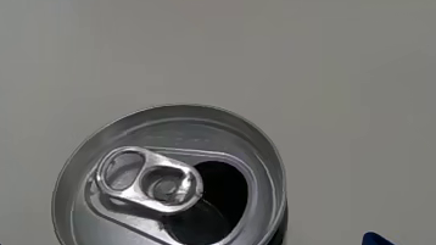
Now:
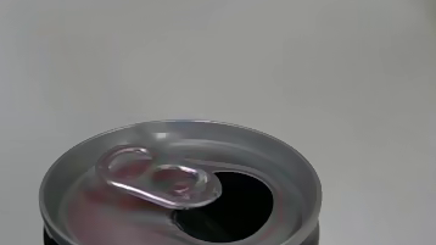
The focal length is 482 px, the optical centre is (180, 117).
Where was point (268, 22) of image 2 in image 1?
[368, 32]
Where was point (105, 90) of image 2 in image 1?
[168, 63]
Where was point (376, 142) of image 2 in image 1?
out of view
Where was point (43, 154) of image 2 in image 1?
[80, 109]
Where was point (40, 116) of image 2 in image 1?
[88, 75]
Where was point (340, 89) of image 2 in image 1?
out of view
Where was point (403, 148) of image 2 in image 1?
out of view
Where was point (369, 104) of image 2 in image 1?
out of view
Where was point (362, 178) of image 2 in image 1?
out of view
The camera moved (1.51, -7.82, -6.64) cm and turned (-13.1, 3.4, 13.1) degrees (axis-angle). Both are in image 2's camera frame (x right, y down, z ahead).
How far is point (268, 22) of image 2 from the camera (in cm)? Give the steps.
Match in image 1: (368, 32)
Lens distortion: small
With the camera's turn undone = (368, 32) rotated by (13.1, -3.4, -13.1) degrees = (311, -126)
Parallax in y = -126 - 22 = -148 px
Pixels from centre = -126 - 117 = -243 px
Depth = (focal length * move down - pixels from centre * move ahead) / parallax = (482 * (-7.82) - (-243) * (-6.64)) / (-148) = (-3769.24 - 1613.52) / (-148) = -5382.76 / (-148) = 36.4 cm
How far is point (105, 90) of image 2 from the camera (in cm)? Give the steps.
Match in image 1: (168, 63)
Lens distortion: small
With the camera's turn undone = (168, 63) rotated by (13.1, -3.4, -13.1) degrees = (112, -45)
Parallax in y = -45 - 90 = -135 px
Pixels from centre = -45 - 117 = -162 px
Depth = (focal length * move down - pixels from centre * move ahead) / parallax = (482 * (-7.82) - (-162) * (-6.64)) / (-135) = (-3769.24 - 1075.68) / (-135) = -4844.92 / (-135) = 35.9 cm
